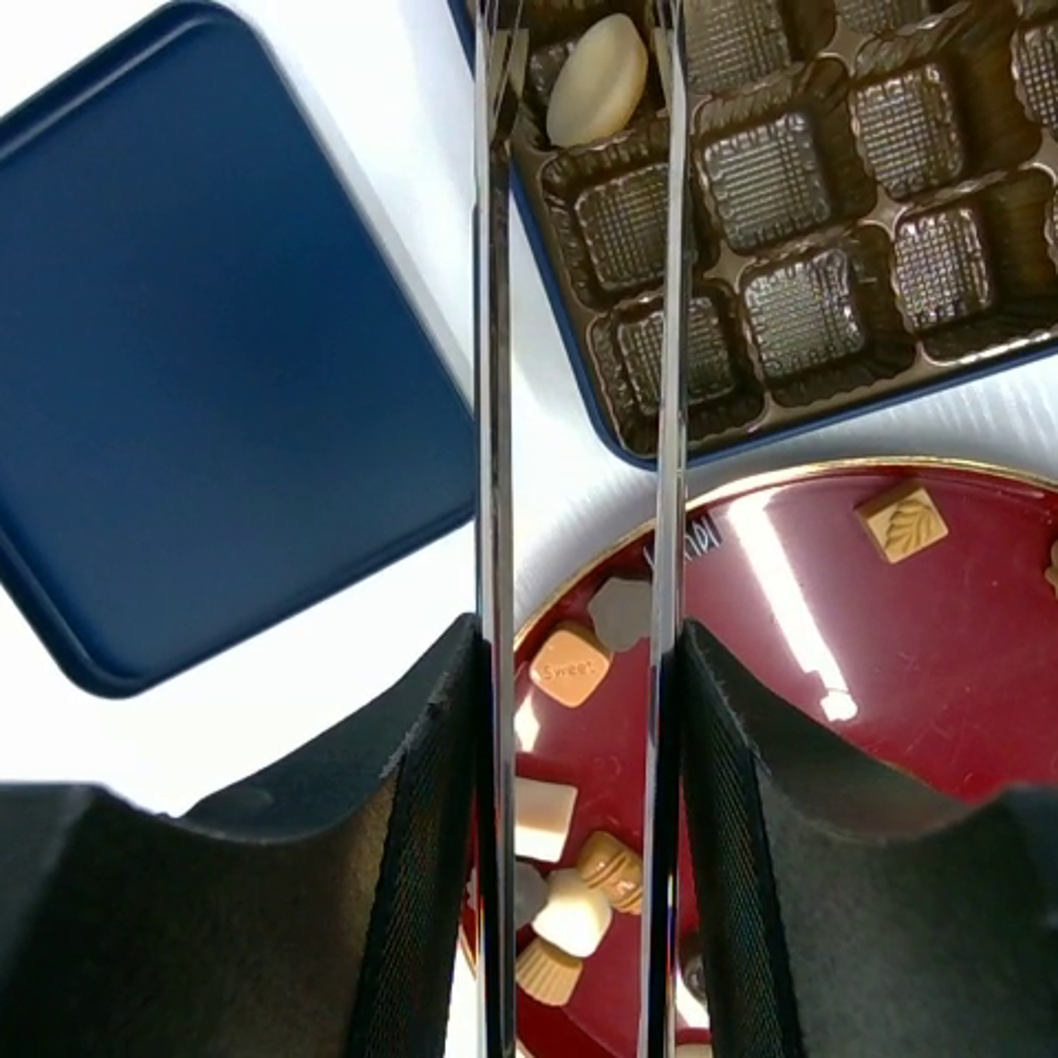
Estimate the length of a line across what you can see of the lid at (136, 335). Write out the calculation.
True size: about 19.0 cm
Endpoints: (11, 114), (292, 611)
Size in the image = sqrt((292 - 11)^2 + (611 - 114)^2) = 571 px
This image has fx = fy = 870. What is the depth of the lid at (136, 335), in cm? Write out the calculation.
Depth = focal length * true size / size in the image = 870 * 19.0 / 571 = 28.9 cm
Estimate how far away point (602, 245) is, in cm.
27.8
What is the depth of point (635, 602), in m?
0.292
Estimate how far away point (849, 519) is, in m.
0.295
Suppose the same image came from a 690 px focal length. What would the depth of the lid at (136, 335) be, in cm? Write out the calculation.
Depth = focal length * true size / size in the image = 690 * 19.0 / 571 = 23.0 cm
